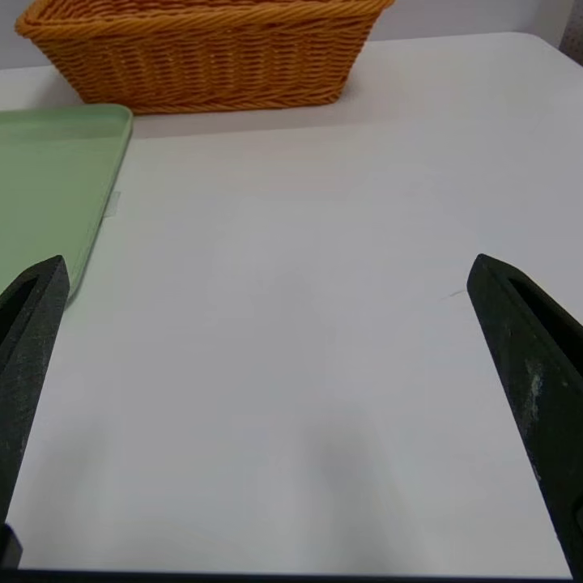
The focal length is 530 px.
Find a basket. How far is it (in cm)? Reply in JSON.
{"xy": [154, 55], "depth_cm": 40.3}
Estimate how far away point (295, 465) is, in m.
0.200
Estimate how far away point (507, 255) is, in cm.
28.0
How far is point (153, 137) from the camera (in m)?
0.420
